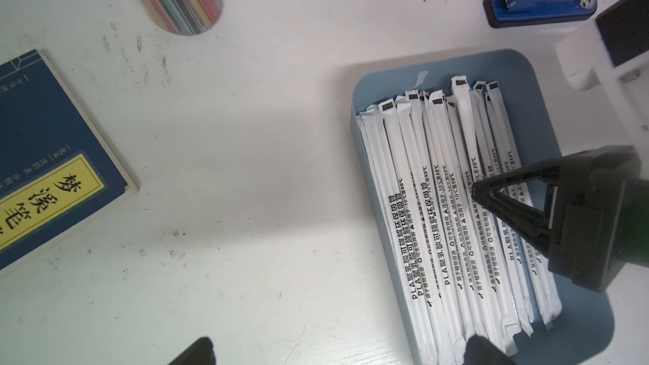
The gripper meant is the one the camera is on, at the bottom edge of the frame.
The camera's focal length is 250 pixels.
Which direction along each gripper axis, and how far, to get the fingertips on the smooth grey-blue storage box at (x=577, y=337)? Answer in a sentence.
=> It's 21.4 cm to the right, 11.9 cm down and 9.5 cm forward.
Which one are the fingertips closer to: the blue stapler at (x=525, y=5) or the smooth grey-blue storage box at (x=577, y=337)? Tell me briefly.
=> Nearer: the smooth grey-blue storage box
